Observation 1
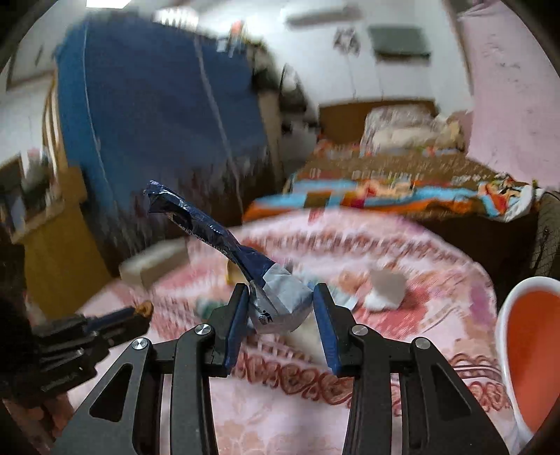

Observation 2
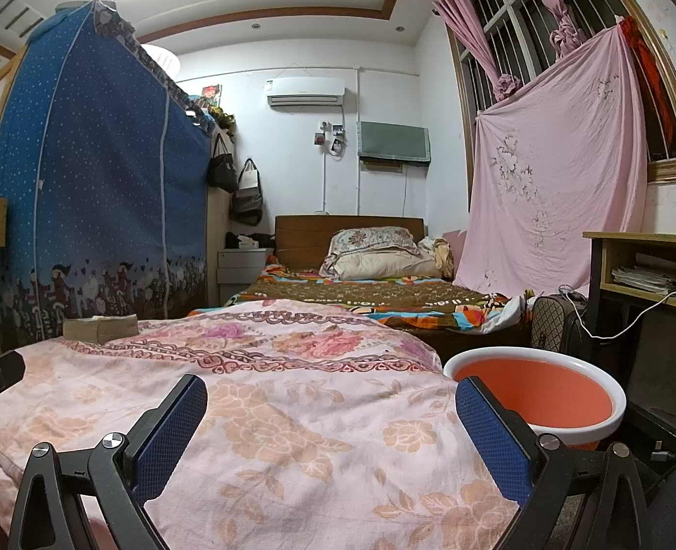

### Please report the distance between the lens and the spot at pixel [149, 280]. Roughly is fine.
4 ft

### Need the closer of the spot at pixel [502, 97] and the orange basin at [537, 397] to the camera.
the orange basin at [537, 397]

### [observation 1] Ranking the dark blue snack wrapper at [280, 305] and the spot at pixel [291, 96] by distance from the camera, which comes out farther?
the spot at pixel [291, 96]

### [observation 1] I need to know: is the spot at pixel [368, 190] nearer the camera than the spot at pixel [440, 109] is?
yep

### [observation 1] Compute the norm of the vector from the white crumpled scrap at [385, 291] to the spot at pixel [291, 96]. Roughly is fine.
9 ft

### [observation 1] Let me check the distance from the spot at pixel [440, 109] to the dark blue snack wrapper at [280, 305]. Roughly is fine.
9 ft

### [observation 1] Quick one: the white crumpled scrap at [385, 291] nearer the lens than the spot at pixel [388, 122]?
yep

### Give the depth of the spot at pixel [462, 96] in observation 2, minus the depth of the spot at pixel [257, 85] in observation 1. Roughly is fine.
1 ft

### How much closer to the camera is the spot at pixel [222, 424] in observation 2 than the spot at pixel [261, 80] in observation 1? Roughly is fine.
5 ft

